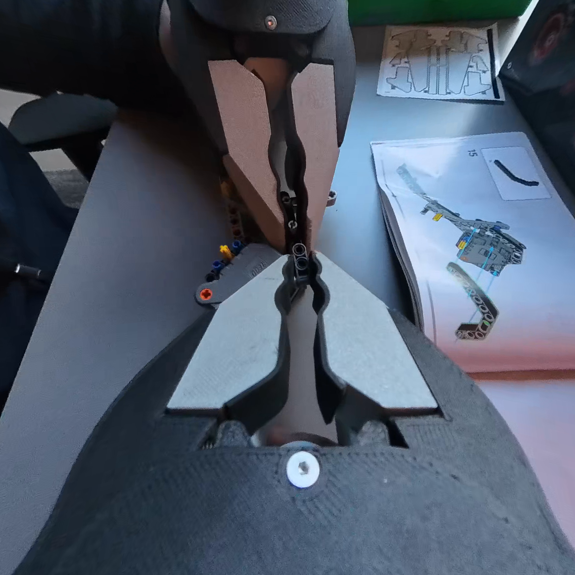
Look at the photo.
- From the camera's point of view, which is nearer: the beam at (291, 218) or the printed sheet at (438, 66)?
(A) the beam
(B) the printed sheet
- A
- Ranking the surface at (325, 320) and the surface at (15, 496) by distance from the camera, which comes out farther?
(A) the surface at (325, 320)
(B) the surface at (15, 496)
- B
- At what distance from the camera does the surface at (74, 336) appear?
(A) 186 mm
(B) 360 mm
- A
- Find the distance between the surface at (498, 63) and the camera.
(A) 55 mm
(B) 246 mm
(C) 116 mm
- B
- Let me know how far beyond the surface at (498, 519) the surface at (458, 291) sits along the viewing direction.
(A) 189 mm
(B) 96 mm
- B
- What's the distance from my viewpoint to the surface at (269, 364)?
(A) 76 mm
(B) 130 mm
(C) 44 mm
- A
- I want to know how far the surface at (269, 364) is from the beam at (291, 218).
(A) 105 mm
(B) 62 mm
- A
